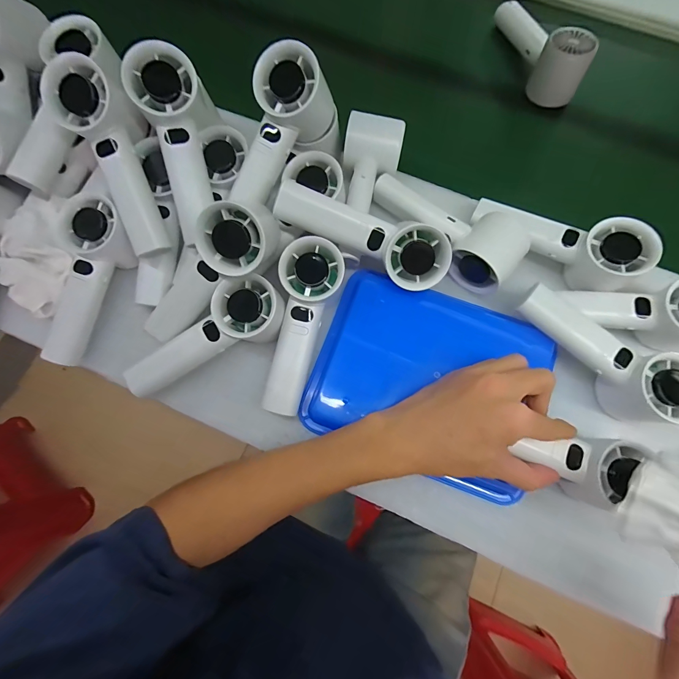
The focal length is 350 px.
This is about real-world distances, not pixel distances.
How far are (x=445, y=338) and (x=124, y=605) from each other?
1.028ft

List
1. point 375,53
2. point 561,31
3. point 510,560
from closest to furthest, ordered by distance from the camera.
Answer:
point 510,560 < point 561,31 < point 375,53

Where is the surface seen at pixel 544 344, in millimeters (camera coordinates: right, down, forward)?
(185, 4, 313)

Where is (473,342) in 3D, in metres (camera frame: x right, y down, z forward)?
(0.124, 0.003, 0.320)

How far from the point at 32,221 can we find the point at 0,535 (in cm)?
84.2

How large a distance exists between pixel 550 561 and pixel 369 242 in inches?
12.90

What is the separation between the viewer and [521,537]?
32.4 centimetres

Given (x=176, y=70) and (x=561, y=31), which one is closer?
(x=176, y=70)

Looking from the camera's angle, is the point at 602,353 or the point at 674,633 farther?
the point at 602,353

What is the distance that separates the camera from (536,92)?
427 millimetres

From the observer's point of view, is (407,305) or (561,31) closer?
(407,305)

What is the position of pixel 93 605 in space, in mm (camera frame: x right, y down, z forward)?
(-157, 169, 221)

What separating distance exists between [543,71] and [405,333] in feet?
1.21

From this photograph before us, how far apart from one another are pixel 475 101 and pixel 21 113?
0.55 meters

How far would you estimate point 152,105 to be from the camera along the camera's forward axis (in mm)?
297

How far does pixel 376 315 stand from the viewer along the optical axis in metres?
0.33

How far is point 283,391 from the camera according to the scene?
31.5 centimetres

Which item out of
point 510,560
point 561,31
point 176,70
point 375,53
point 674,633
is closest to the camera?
point 674,633

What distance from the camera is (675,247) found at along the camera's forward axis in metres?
0.60

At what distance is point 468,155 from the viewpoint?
1.813ft

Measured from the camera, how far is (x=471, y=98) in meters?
0.51

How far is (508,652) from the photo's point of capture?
86.8 cm

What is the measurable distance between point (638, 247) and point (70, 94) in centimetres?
50.8
